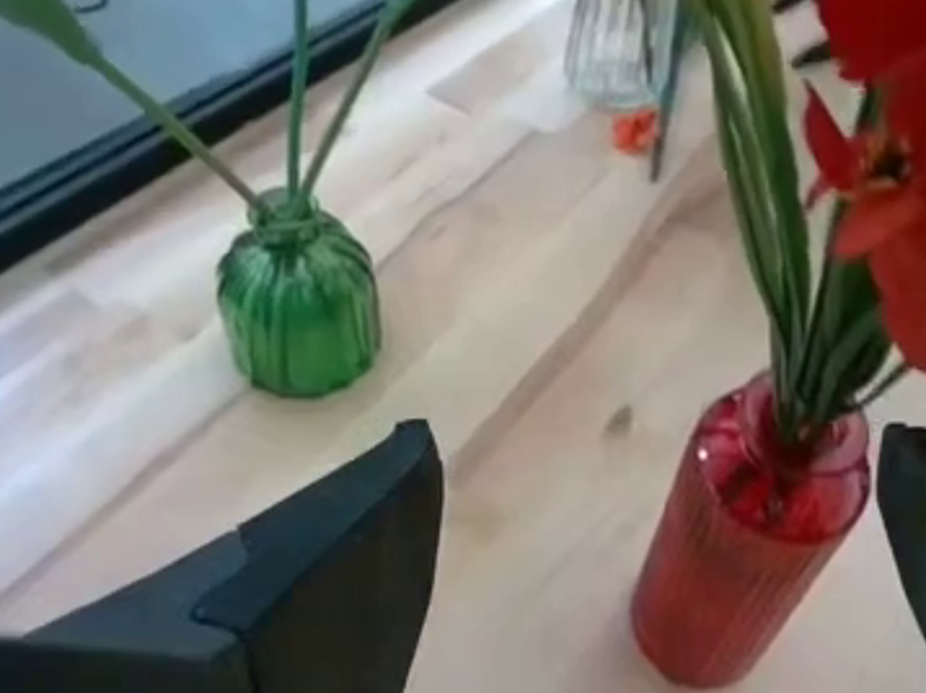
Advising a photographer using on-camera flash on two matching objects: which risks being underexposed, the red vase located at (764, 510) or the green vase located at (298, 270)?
the green vase
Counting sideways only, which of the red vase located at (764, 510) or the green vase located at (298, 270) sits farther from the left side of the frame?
the red vase
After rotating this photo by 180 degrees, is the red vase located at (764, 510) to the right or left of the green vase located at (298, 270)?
left
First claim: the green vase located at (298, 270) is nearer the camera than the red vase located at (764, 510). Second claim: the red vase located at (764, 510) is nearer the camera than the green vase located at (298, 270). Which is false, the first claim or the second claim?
the first claim
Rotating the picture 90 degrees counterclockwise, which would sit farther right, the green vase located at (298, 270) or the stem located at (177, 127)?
the green vase
